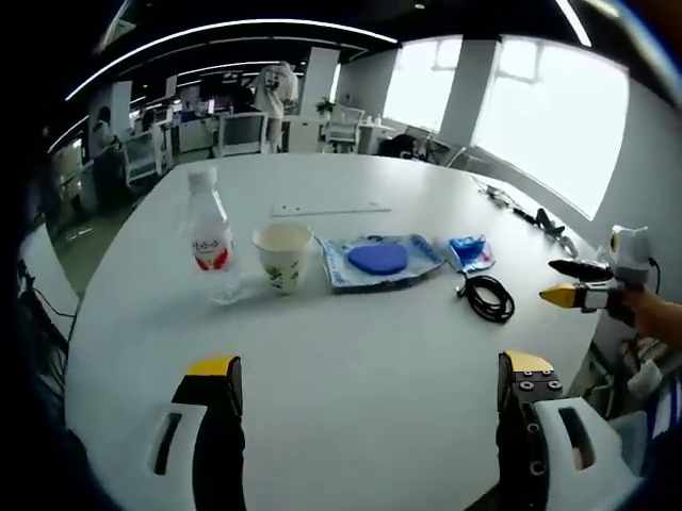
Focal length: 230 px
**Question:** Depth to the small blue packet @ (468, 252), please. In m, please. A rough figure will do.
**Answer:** About 0.45 m

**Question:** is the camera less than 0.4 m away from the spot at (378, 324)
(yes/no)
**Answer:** Yes

